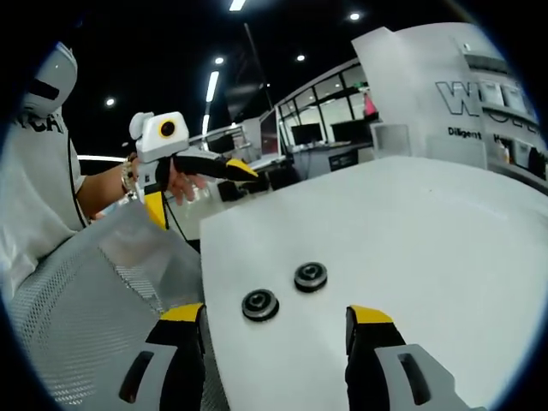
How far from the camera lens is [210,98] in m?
2.769

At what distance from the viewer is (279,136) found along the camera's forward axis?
2.670ft

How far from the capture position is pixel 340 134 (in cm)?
311.0

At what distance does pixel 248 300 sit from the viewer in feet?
0.647

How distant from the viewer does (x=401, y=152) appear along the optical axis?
1.408 metres

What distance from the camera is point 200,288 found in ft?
1.010

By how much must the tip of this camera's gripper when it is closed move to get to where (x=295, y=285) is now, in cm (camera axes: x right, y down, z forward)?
(2.2, 2.5, 9.8)

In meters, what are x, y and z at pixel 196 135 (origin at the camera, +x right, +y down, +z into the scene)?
(-2.459, -2.580, 4.804)

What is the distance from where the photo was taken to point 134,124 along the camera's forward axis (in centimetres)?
16.6

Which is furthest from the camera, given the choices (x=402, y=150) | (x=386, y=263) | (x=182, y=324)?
(x=402, y=150)

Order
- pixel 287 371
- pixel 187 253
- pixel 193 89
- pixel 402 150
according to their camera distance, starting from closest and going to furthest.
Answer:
pixel 287 371, pixel 187 253, pixel 402 150, pixel 193 89

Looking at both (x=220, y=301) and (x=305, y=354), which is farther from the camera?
(x=220, y=301)

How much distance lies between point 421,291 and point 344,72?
3.836 meters

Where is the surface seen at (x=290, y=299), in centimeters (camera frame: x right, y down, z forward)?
(1.8, 10.0, 21.1)

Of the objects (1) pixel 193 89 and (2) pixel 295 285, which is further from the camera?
(1) pixel 193 89

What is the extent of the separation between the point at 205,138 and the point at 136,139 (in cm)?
558.8

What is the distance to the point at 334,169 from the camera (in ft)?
6.970

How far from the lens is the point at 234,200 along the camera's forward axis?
148.43 inches

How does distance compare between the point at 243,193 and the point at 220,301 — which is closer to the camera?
the point at 220,301

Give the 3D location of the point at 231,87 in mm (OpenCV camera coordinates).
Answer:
(-248, -734, 797)

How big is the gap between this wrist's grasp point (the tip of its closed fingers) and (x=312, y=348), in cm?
7.3

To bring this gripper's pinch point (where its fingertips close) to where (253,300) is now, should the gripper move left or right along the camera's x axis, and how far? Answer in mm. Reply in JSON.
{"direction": "left", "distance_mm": 30}

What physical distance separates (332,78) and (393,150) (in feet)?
8.182

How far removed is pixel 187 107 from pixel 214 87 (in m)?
1.330

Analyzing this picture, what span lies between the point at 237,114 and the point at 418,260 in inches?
39.61

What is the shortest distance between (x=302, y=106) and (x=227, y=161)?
460.6cm

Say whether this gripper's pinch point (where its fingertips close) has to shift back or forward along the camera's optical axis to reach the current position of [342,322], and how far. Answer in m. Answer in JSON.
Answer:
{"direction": "forward", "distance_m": 0.034}
